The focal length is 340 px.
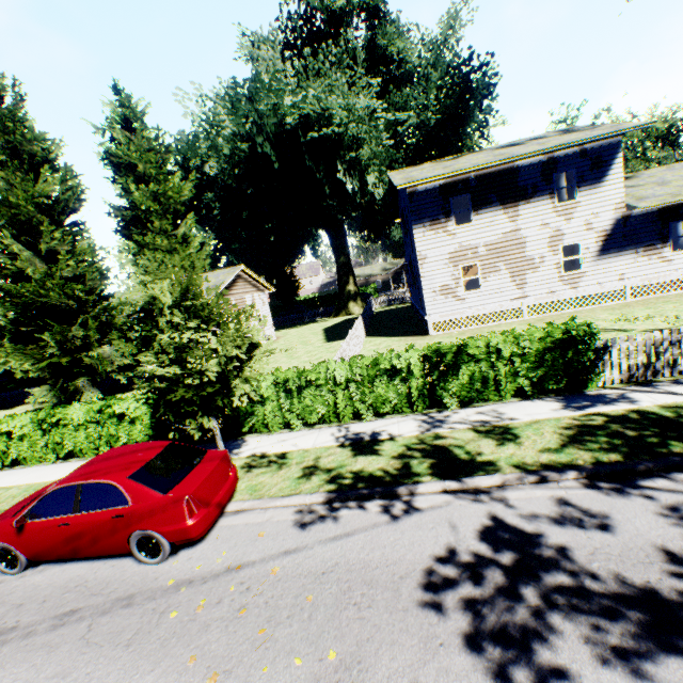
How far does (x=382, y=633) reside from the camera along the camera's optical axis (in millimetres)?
4020

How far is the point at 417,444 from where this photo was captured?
310 inches

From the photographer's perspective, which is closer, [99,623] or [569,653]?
[569,653]

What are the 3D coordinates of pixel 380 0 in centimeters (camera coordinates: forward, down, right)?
(2847, -2842, 325)

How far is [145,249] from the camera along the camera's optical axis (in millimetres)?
25312

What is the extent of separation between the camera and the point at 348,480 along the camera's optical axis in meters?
7.02

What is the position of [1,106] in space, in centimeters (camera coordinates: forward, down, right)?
(1825, -1258, -1816)

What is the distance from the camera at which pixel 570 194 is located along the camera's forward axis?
21.0 metres

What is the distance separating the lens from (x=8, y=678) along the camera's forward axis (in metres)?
4.42

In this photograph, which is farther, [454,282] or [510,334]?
[454,282]

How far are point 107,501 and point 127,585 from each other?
1390 millimetres

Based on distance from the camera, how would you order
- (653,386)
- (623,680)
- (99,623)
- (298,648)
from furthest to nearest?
(653,386), (99,623), (298,648), (623,680)

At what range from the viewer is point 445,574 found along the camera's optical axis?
4.61 meters

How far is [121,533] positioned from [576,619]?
6.71 meters

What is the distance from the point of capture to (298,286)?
147 ft

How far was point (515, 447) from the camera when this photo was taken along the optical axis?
695cm

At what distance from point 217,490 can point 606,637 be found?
5.90m

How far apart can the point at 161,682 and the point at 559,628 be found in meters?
4.55

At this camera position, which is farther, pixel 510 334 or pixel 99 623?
pixel 510 334

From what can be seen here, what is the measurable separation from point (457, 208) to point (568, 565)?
2198 centimetres

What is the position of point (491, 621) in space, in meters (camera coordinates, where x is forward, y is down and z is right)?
(3.90, 3.20, 1.71)

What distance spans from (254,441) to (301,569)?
5.15 m

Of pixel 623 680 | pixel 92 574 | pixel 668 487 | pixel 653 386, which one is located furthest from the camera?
pixel 653 386
